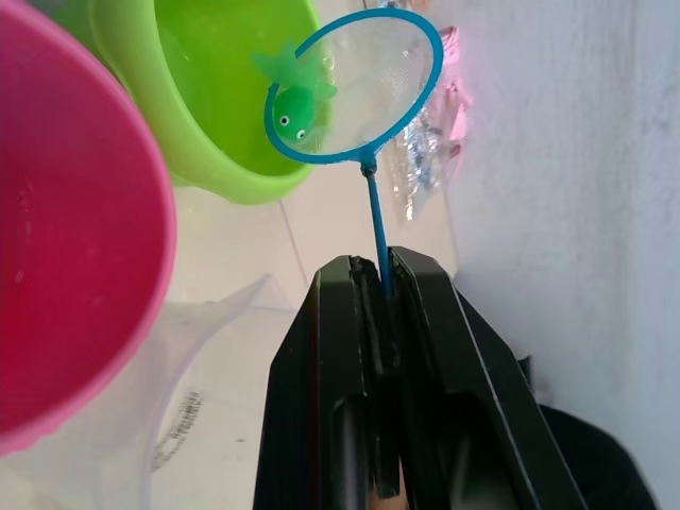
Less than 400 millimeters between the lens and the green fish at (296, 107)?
yes
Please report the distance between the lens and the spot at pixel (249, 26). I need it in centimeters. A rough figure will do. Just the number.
21
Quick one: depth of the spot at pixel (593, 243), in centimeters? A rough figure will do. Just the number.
65
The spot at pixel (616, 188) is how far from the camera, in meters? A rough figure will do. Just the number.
0.60
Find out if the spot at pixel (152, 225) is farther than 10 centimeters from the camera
yes
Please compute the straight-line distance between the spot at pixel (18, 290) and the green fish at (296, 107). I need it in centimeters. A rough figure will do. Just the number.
13
